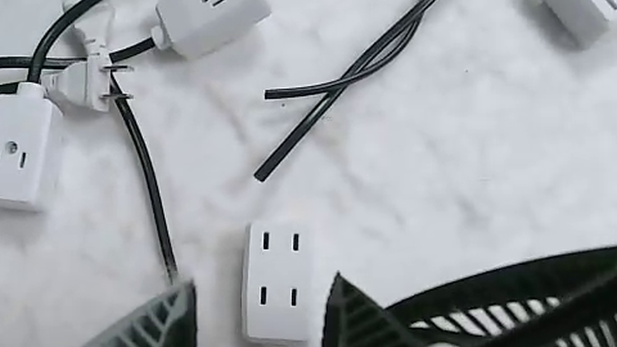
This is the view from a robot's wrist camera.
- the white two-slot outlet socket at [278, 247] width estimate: 2.6 centimeters
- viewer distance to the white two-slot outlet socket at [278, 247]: 23.3 centimeters
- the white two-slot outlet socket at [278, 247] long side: 4.8 centimeters
